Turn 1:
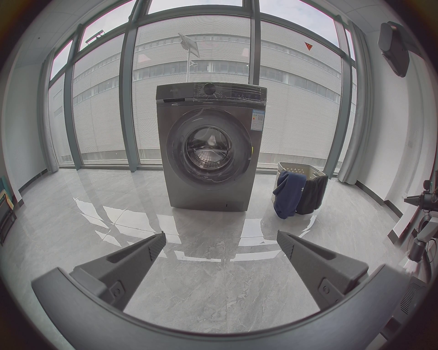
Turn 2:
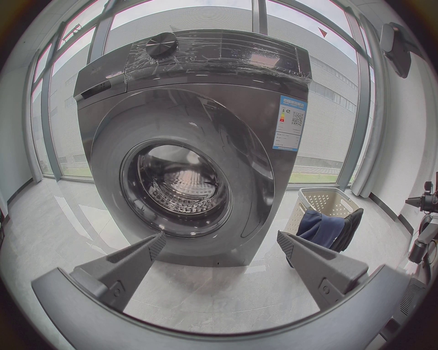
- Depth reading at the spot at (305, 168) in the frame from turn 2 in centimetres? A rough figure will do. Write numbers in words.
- one hundred sixteen centimetres
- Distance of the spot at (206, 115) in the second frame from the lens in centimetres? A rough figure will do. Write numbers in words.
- eighteen centimetres
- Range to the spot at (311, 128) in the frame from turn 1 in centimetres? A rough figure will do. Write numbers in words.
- one hundred thirty-two centimetres
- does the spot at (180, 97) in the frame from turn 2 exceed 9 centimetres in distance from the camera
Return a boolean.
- true
